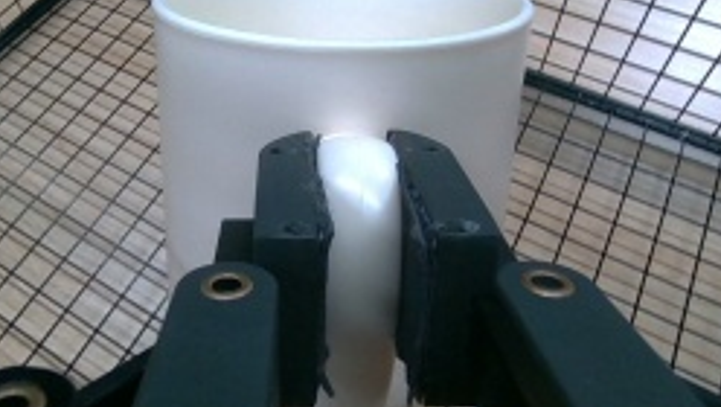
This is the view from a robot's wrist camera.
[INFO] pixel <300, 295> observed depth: 7 cm.
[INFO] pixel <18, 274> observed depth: 21 cm.
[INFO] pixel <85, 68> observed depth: 26 cm.
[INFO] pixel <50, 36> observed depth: 27 cm.
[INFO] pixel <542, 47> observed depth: 27 cm.
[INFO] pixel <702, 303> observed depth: 21 cm.
